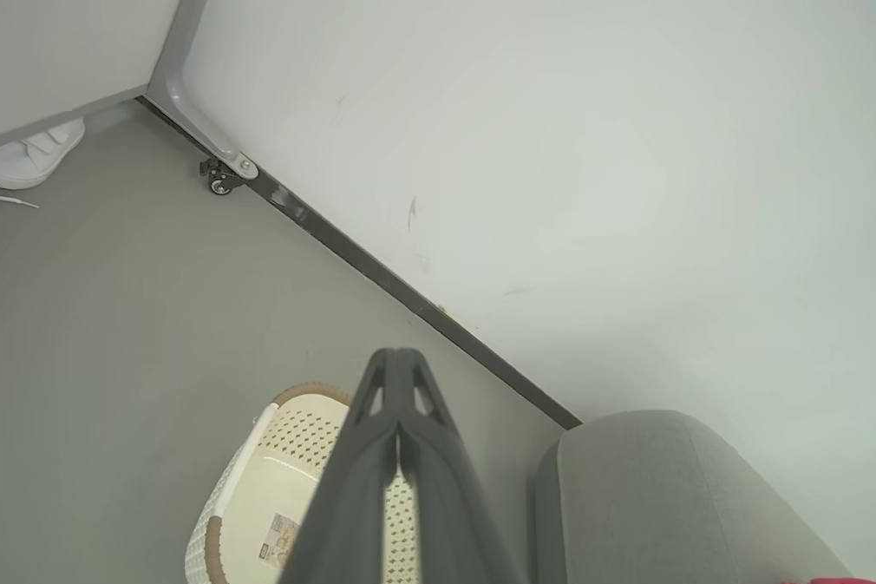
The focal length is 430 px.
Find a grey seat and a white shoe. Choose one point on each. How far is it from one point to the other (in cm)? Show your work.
Grey seat: pixel (672, 541), depth ≈ 52.9 cm
White shoe: pixel (13, 166), depth ≈ 48.0 cm
Offset across the image ≈ 93.0 cm
Depth offset = 52.9 - 48.0 = 4.9 cm
Distance = √(offset across the image² + depth offset²) = √(93.0² + 4.9²) = 93.1 cm
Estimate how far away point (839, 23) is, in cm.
47.4
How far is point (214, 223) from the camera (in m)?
0.679
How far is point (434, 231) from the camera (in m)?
0.768
